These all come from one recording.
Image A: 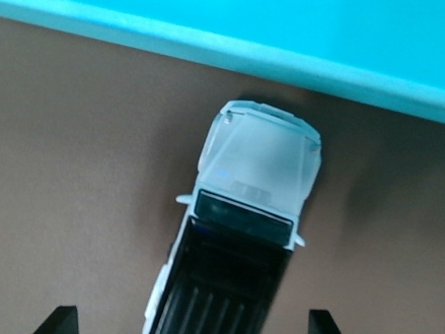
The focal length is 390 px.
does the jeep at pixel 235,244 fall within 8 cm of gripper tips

Yes

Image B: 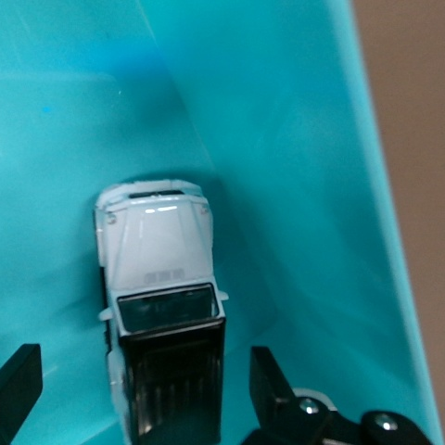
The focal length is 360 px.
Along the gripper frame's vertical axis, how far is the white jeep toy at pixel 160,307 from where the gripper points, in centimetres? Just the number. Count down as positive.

-2.7

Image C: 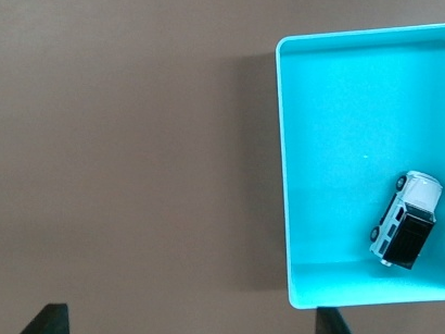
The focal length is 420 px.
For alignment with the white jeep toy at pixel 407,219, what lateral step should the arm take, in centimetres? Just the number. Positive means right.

24.7

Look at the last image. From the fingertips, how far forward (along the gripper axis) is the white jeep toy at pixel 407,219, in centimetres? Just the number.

36.1

